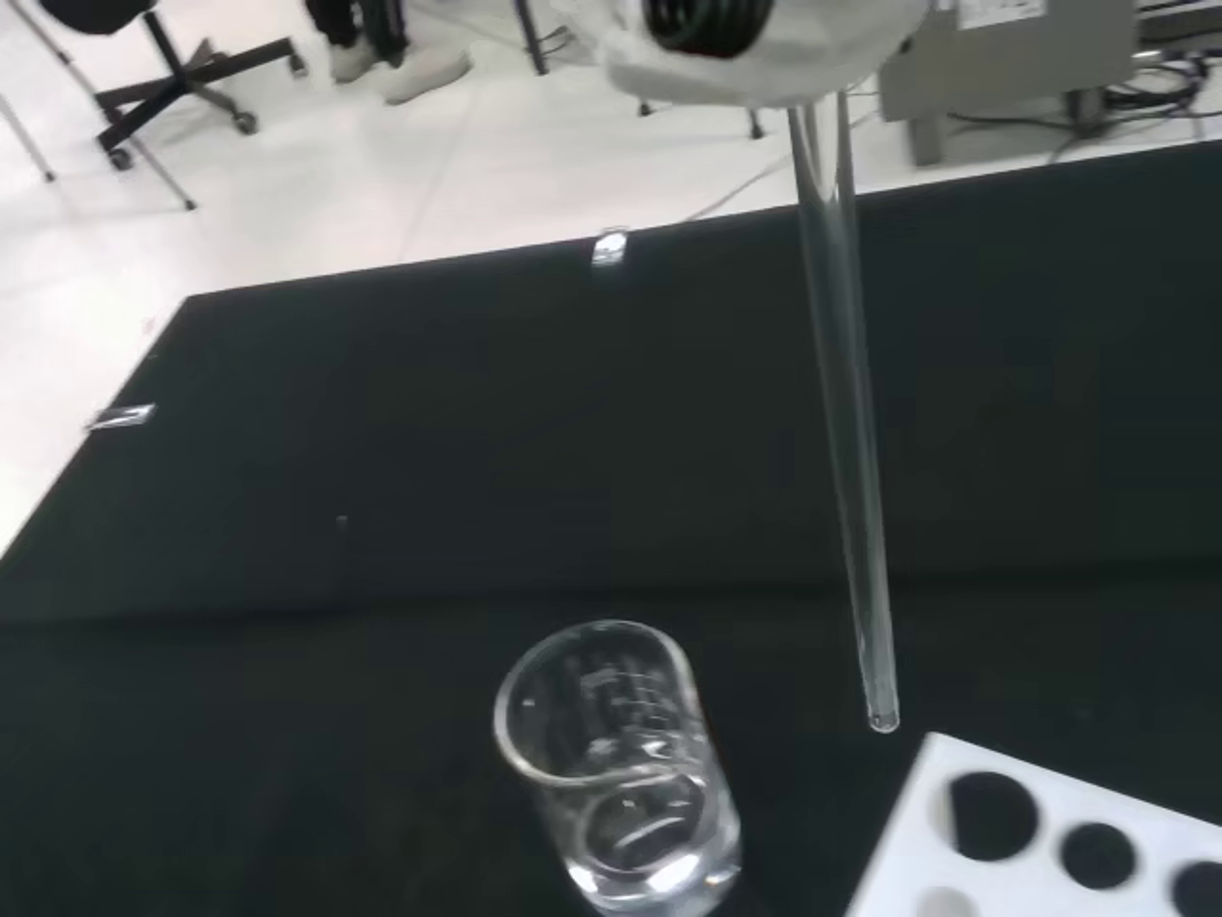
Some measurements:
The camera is 40.1 centimetres above the table.
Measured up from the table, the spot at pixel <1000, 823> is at 8.5 centimetres.
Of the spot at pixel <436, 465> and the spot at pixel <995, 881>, the spot at pixel <436, 465> is lower.
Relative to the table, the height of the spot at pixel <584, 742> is 4.5 centimetres.
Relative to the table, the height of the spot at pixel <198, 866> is 0.0 centimetres.
